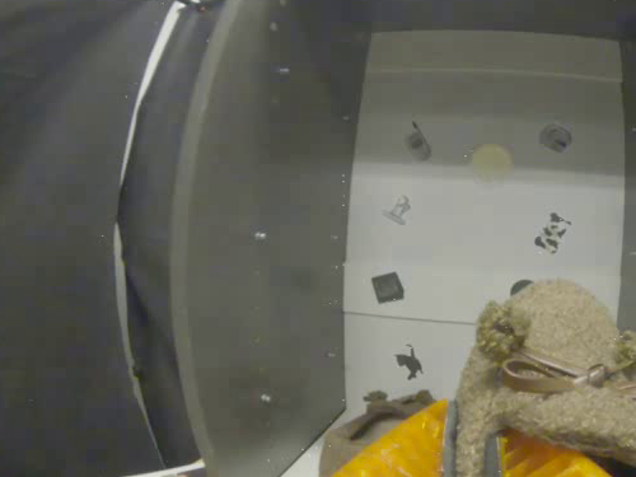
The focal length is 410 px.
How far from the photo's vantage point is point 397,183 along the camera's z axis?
498 millimetres

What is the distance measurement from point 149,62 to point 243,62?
2.927 ft

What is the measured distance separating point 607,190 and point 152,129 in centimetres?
101.0

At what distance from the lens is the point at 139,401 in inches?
38.03

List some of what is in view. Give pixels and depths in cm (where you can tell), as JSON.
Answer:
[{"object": "open shoe cabinet", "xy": [274, 224], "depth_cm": 37.1}, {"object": "fuzzy brown shoe", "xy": [575, 374]}]

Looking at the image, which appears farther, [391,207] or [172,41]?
[172,41]

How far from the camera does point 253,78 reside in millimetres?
315

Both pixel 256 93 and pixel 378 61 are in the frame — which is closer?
pixel 256 93

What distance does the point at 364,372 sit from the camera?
1.679 ft

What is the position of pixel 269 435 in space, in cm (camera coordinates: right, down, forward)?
(-6.3, 20.8, 34.7)

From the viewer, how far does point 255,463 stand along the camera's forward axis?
0.318 meters

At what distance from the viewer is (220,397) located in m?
0.296

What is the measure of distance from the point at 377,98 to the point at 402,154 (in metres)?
0.100

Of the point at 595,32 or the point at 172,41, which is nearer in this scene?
the point at 595,32

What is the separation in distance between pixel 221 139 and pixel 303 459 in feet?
1.191

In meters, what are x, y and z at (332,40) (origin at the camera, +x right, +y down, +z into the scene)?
(-0.002, -0.255, 0.418)

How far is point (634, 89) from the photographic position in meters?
0.333

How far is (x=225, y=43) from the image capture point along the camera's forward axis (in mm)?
275
